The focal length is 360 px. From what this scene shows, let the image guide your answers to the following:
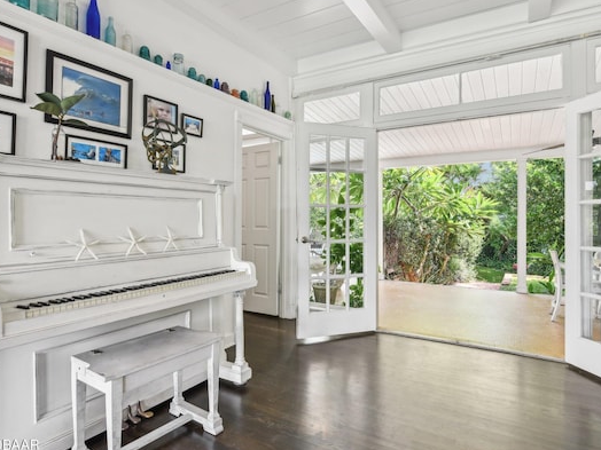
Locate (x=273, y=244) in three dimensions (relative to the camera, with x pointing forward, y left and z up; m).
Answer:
(4.12, 0.30, -0.22)

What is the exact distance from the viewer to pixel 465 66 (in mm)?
3127

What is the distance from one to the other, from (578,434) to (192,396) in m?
2.23

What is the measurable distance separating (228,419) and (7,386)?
1.05m

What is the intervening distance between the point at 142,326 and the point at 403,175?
22.9ft

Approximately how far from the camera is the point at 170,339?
195cm

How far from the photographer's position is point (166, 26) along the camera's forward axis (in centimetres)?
266

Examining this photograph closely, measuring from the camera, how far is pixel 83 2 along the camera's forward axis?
2.16 metres

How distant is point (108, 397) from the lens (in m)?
1.53

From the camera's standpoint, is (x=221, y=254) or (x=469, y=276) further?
(x=469, y=276)

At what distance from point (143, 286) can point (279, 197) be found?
2299 mm

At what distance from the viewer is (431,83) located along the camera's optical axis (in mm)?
3333

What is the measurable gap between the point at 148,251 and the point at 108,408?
83 cm

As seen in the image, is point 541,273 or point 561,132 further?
point 541,273

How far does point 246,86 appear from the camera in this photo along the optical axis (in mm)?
3426

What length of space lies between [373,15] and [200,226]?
6.82 feet

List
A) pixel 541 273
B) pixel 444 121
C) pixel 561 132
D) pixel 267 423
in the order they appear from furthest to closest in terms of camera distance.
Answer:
pixel 541 273
pixel 561 132
pixel 444 121
pixel 267 423

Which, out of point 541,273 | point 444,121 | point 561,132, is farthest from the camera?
point 541,273

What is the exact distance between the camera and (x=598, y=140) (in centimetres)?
256

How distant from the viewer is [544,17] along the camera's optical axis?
9.03ft

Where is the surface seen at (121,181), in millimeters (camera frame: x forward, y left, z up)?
(1942, 950, 232)

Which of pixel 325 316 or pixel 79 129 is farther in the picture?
pixel 325 316

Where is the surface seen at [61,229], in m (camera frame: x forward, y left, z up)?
(1.72, 1.11, -0.02)
